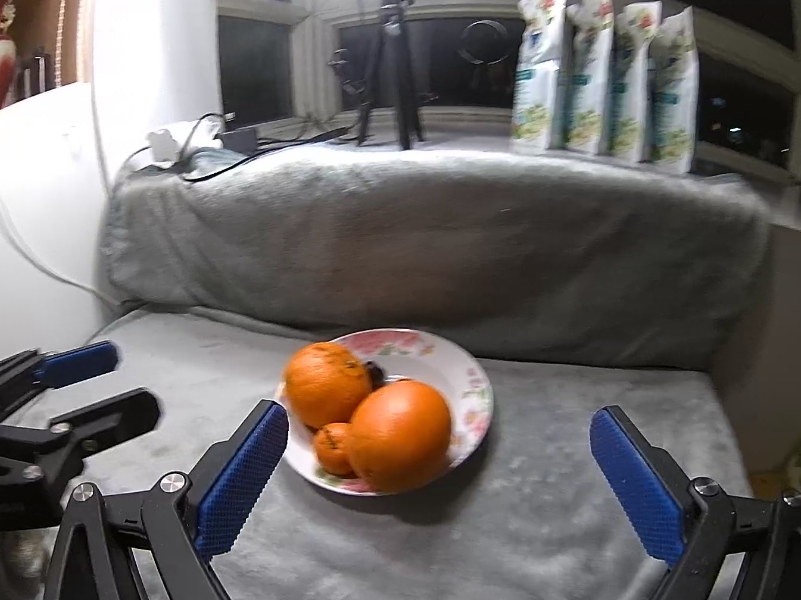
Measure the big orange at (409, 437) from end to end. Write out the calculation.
Physical span: about 6.0 cm
Opposite edges: (349, 430), (449, 442)
Apparent span = sqrt((449 - 349)^2 + (442 - 430)^2) = 101 px
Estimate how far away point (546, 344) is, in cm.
34.6
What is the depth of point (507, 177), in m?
0.280
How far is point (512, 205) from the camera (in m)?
0.287
